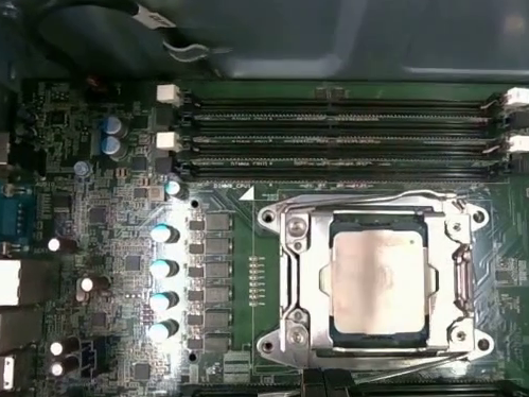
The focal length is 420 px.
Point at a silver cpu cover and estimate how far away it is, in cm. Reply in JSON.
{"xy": [301, 283], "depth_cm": 17.9}
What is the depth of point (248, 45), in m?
0.172
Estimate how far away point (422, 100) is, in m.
0.190
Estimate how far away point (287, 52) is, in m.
0.177
